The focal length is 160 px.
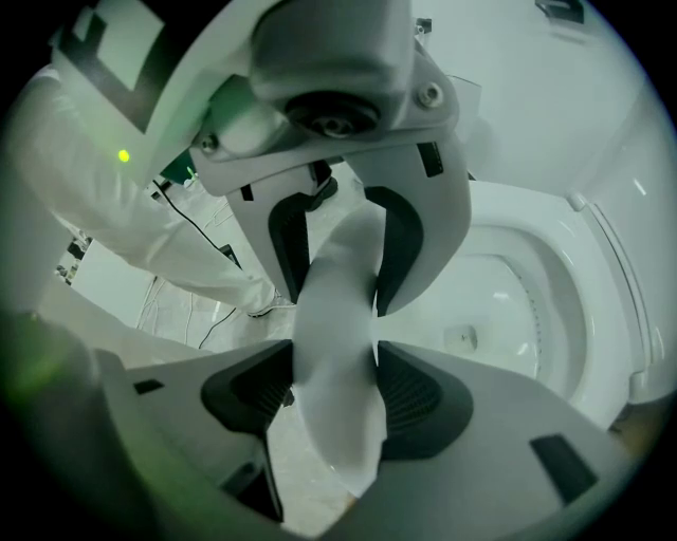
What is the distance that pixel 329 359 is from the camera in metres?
0.067

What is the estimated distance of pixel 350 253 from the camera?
0.290ft

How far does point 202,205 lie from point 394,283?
189.6cm

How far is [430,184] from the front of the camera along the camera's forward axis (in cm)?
5.5

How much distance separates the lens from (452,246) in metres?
0.071

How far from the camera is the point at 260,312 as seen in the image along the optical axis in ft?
1.850

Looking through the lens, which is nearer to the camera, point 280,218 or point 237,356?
point 237,356

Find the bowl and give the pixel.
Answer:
[519,306]

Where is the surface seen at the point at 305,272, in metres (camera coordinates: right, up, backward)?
(-0.022, -0.005, -0.110)

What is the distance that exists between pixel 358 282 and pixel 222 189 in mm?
89

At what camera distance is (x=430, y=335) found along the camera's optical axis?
319 mm

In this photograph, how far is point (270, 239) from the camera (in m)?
0.093

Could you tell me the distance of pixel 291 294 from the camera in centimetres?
11.8

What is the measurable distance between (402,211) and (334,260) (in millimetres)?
43

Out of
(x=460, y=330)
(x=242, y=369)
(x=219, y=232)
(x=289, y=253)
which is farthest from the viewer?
(x=219, y=232)

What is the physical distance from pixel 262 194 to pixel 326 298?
0.061m

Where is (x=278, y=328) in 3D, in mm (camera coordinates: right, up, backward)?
(-220, -240, -563)

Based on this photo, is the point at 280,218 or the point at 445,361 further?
the point at 280,218
